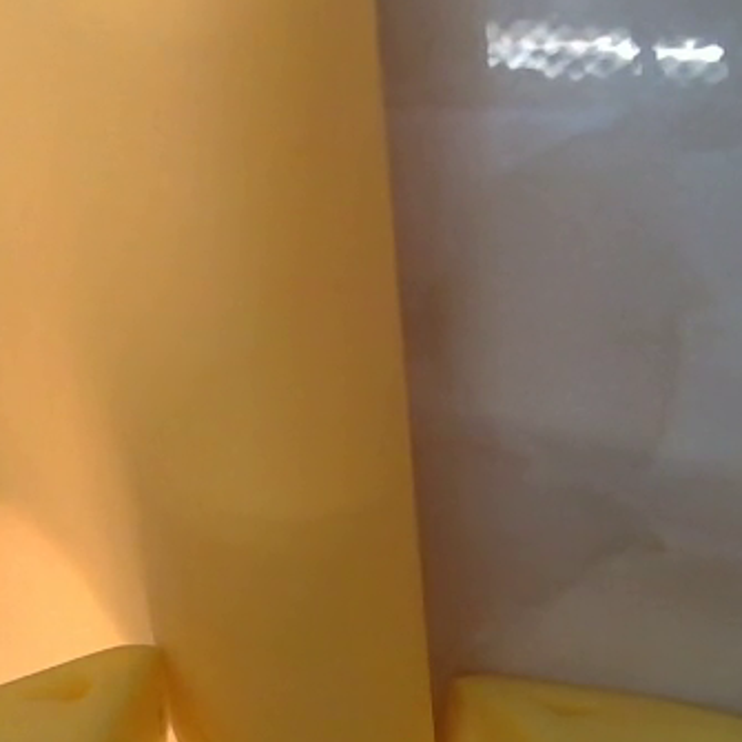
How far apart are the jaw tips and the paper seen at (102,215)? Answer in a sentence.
The Euclidean distance from the gripper fingertips to the paper seen at (102,215) is 5.5 cm.

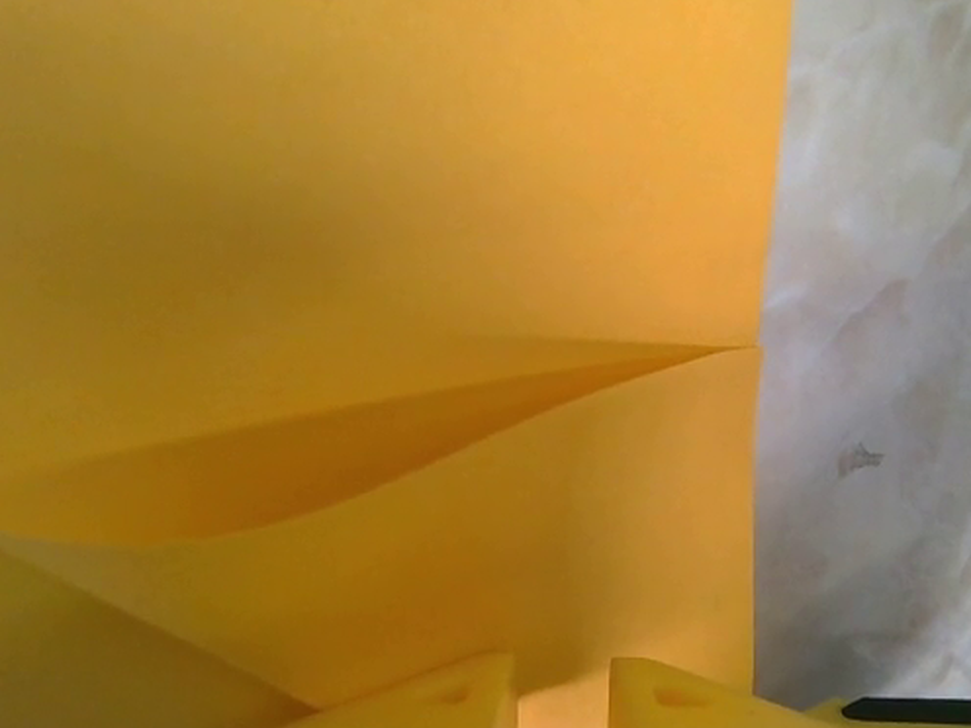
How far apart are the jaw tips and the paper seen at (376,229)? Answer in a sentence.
The Euclidean distance from the gripper fingertips to the paper seen at (376,229) is 5.9 cm.

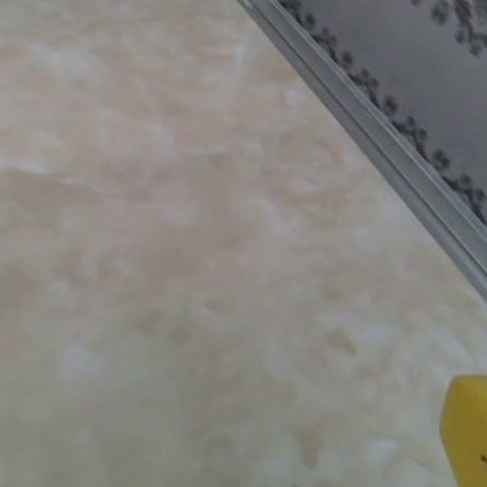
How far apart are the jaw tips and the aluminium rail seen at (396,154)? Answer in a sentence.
The Euclidean distance from the gripper fingertips to the aluminium rail seen at (396,154) is 31.4 cm.

